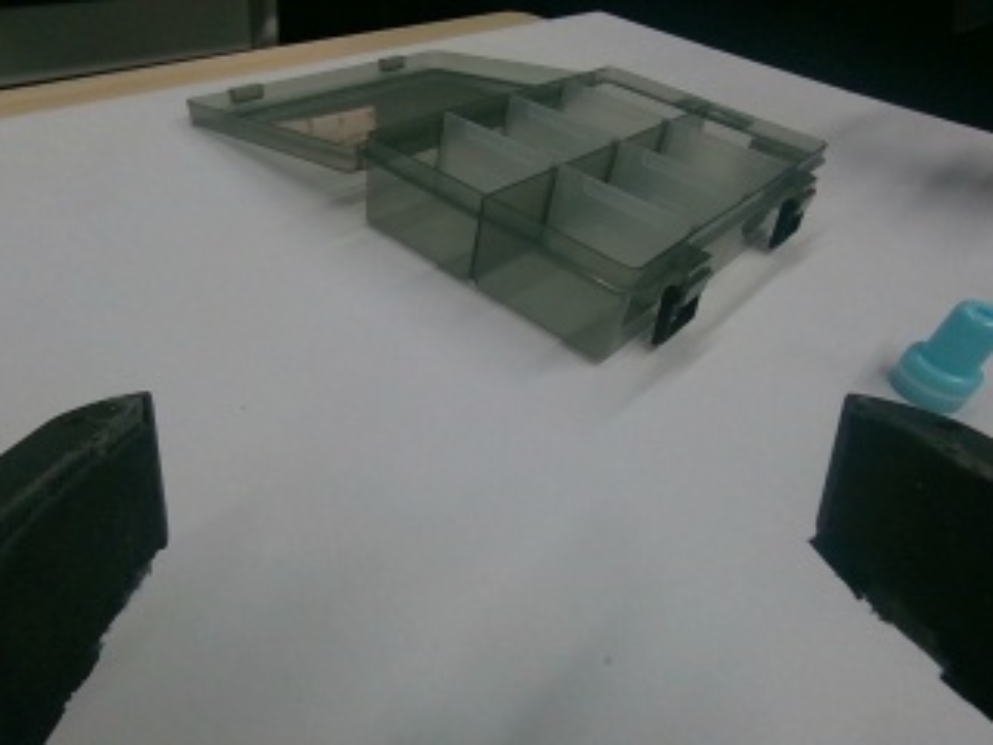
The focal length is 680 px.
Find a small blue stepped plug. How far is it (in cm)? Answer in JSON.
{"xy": [954, 358], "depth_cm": 24.2}
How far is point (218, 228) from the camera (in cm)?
28.9
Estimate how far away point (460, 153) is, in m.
0.309
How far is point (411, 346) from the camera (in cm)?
24.4
